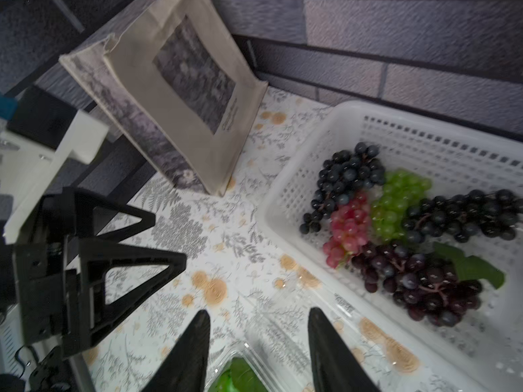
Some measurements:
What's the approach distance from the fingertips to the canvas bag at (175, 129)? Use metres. About 0.339 m.
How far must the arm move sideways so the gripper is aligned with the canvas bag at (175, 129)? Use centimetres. Just about 14.5 cm left.
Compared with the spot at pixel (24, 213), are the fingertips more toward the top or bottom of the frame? The fingertips are nearer the bottom of the frame than the spot at pixel (24, 213).
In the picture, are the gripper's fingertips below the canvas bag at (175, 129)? Yes.
